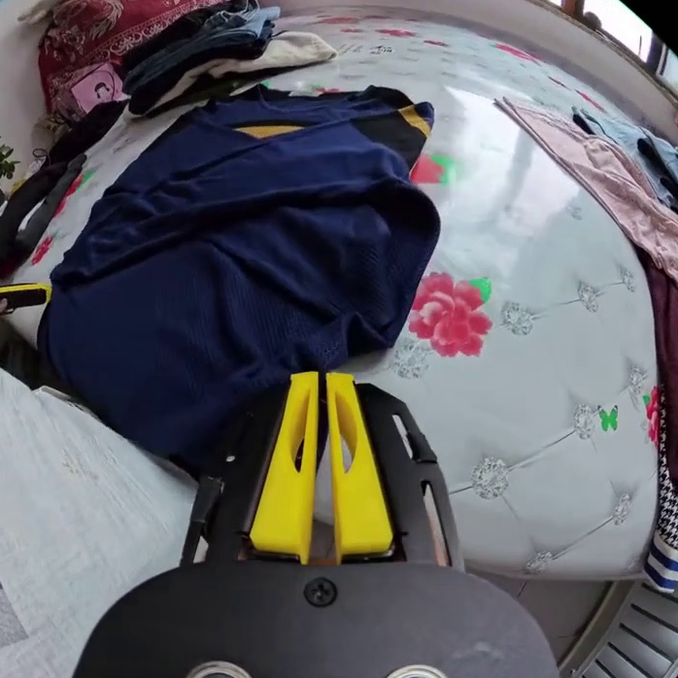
The range from the camera to the spot at pixel (445, 410) is 21 cm.
From the lens, the spot at pixel (502, 355) is about 23 cm away.
A string stretched from the spot at pixel (160, 300) to the spot at pixel (132, 299) would measure 5 cm.
The camera sees the spot at pixel (160, 300) at a depth of 27 cm.
The distance separating the spot at pixel (415, 369) and the spot at pixel (524, 242) is roughly 21 cm.
From where the picture was taken, the spot at pixel (415, 369) is about 23 cm away.
